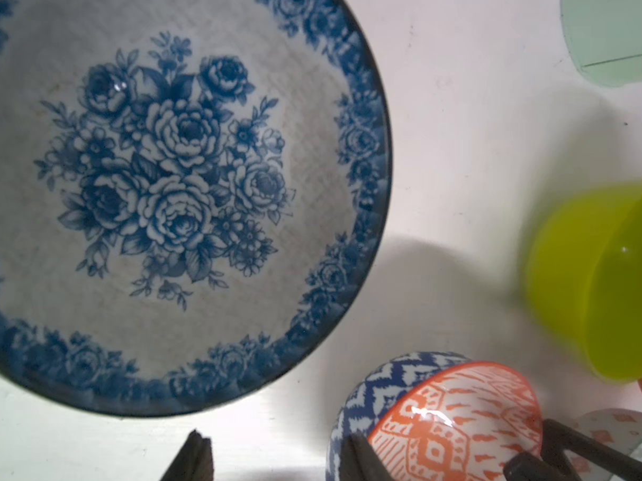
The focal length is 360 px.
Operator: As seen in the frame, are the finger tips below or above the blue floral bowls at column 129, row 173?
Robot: below
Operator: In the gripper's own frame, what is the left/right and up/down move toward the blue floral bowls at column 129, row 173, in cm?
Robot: left 4.9 centimeters; up 5.6 centimeters
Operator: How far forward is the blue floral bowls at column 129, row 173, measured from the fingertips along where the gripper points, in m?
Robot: approx. 0.053 meters
